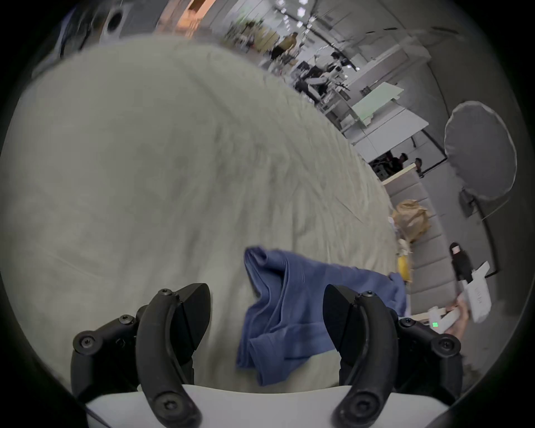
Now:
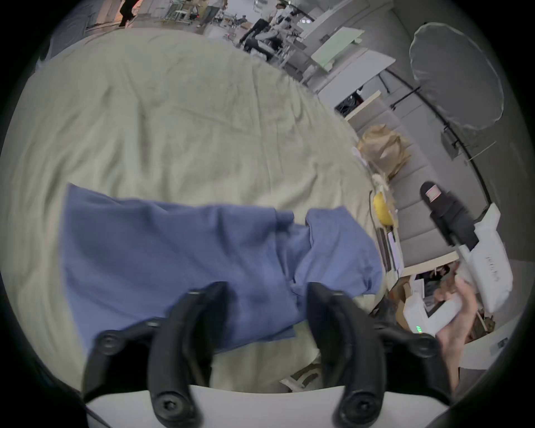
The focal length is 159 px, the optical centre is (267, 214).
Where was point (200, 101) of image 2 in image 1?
[337, 190]
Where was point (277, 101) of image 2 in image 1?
[357, 182]
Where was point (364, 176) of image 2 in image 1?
[395, 241]
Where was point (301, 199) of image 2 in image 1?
[375, 265]
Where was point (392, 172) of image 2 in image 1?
[414, 238]
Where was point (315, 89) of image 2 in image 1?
[352, 141]
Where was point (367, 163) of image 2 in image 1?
[397, 229]
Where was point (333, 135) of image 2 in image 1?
[380, 207]
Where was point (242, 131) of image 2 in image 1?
[356, 219]
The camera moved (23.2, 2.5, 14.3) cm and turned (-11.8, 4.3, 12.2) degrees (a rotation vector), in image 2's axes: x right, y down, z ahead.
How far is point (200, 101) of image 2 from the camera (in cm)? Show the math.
In image 1: (337, 190)
Lens distortion: too large to triangulate
Depth ≈ 20.5 cm
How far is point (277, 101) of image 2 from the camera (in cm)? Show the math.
In image 1: (357, 182)
Lens distortion: too large to triangulate
Depth ≈ 37.6 cm
